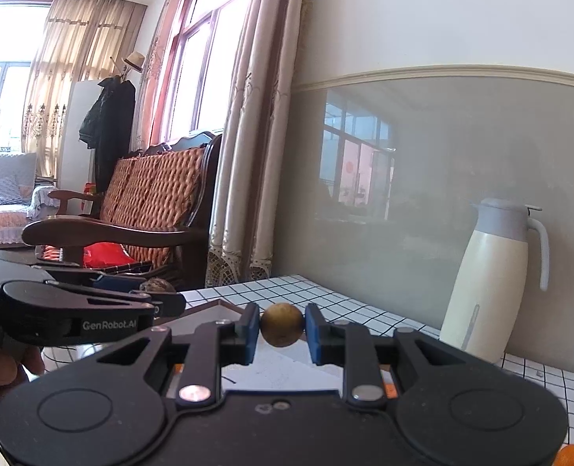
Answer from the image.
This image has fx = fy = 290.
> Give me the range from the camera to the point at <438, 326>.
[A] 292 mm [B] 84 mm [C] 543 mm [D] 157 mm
[C]
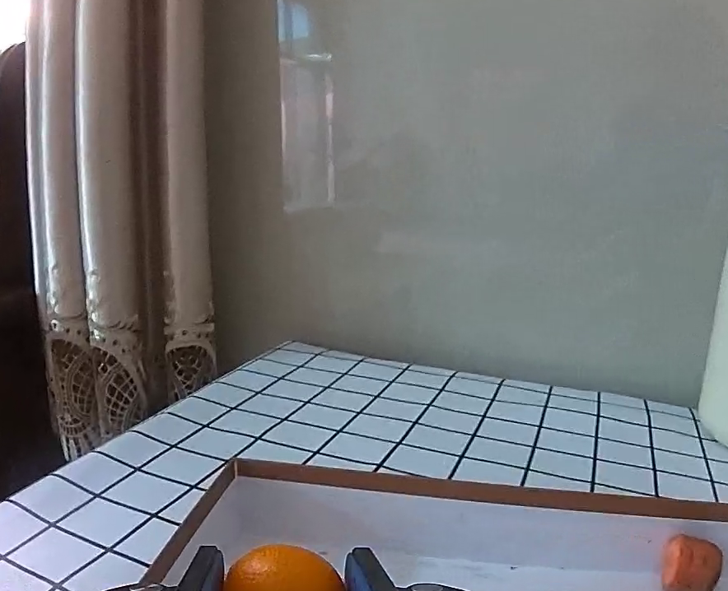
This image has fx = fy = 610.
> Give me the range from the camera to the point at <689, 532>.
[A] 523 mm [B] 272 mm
[B]
